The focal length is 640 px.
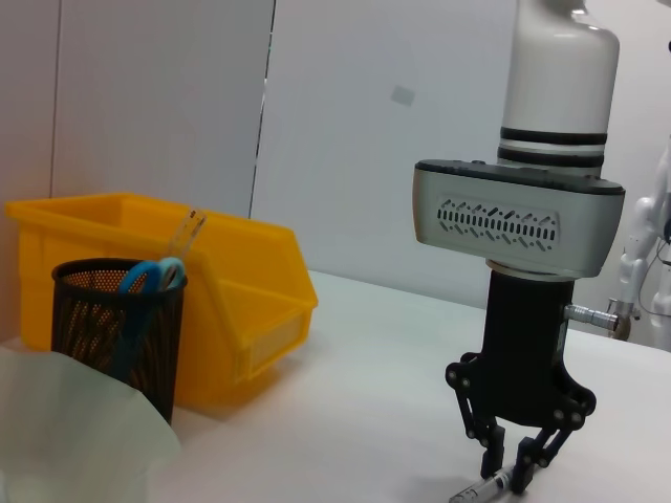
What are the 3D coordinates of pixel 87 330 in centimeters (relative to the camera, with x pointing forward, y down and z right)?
(38.7, 4.7, -14.5)

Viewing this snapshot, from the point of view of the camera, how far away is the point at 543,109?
328 mm

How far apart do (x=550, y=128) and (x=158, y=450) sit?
25.6 cm

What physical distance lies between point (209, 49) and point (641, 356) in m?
0.613

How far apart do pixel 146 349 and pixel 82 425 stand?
6.1cm

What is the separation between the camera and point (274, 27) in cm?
87.6

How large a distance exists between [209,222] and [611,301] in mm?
2055

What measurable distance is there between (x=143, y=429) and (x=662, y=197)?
80.38 inches

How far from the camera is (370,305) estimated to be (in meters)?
0.789

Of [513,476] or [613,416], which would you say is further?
[613,416]

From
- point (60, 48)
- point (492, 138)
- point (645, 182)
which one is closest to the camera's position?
point (60, 48)

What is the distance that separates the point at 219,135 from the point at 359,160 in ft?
0.636

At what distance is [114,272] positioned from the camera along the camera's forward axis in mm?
449

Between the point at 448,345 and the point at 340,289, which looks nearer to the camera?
the point at 448,345

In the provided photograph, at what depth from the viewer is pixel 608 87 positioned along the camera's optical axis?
1.069 ft

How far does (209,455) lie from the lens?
41.2 cm

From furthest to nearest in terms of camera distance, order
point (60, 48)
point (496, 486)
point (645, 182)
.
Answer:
point (645, 182) > point (60, 48) > point (496, 486)

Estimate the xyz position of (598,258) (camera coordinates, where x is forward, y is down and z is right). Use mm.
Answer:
(317, 2, 133)

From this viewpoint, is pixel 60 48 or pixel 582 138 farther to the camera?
pixel 60 48

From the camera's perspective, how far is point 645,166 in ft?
7.219

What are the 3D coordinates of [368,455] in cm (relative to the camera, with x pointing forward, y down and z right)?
(44.0, 13.9, 2.7)

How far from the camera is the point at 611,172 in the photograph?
2234mm

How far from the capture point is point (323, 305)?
762 mm
